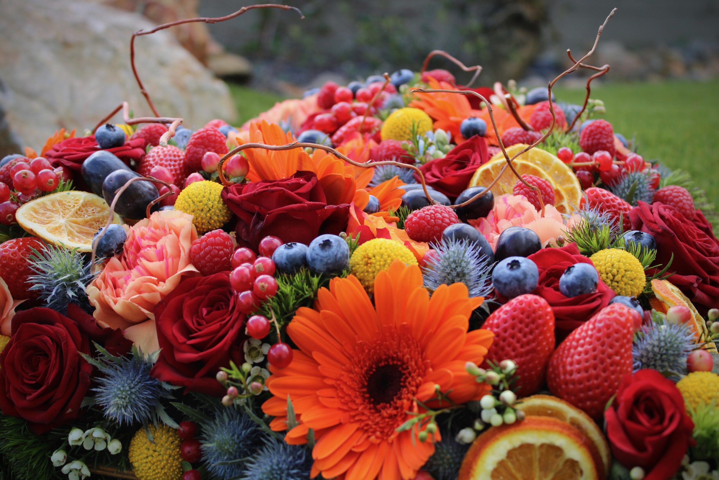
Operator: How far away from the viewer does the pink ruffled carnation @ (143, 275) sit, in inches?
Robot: Roughly 13.6 in.
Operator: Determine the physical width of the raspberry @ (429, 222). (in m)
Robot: Roughly 0.018 m.
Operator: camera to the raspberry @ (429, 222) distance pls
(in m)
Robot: Roughly 0.371 m.
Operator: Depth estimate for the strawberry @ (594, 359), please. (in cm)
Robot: Roughly 29.9 cm.
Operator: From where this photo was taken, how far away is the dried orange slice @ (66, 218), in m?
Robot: Roughly 0.392 m.
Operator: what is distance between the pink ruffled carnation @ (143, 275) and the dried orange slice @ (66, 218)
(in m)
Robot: Roughly 0.078 m.
